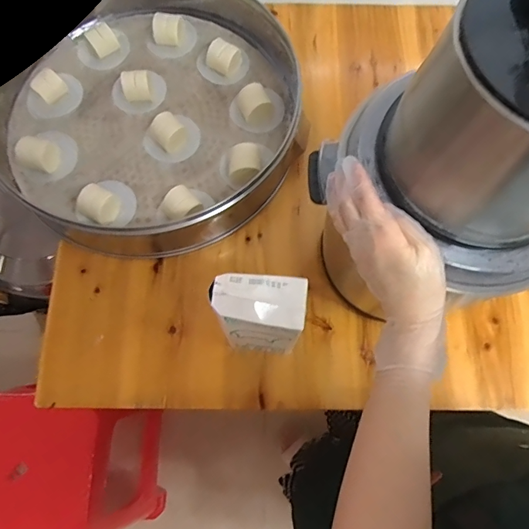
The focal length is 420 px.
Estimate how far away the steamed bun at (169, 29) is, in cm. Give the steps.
Opposite edges: (166, 13), (167, 46)
True size ≈ 6.0 cm
Size in the image = √((167 - 166)² + (46 - 13)²) = 33 px
Distance from the camera = focal length × true size / size in the image = 420 × 6.0 / 33 = 76.4 cm
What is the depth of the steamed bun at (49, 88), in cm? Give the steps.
Opposite edges: (37, 74), (61, 98)
True size ≈ 5.9 cm
Size in the image = √((61 - 37)² + (98 - 74)²) = 34 px
Distance from the camera = focal length × true size / size in the image = 420 × 5.9 / 34 = 72.9 cm
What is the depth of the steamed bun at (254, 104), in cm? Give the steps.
Opposite edges: (244, 87), (263, 124)
True size ≈ 7.3 cm
Size in the image = √((263 - 244)² + (124 - 87)²) = 42 px
Distance from the camera = focal length × true size / size in the image = 420 × 7.3 / 42 = 73.0 cm
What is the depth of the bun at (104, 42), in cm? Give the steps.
Opposite edges: (94, 26), (111, 53)
True size ≈ 5.9 cm
Size in the image = √((111 - 94)² + (53 - 26)²) = 32 px
Distance from the camera = focal length × true size / size in the image = 420 × 5.9 / 32 = 77.4 cm
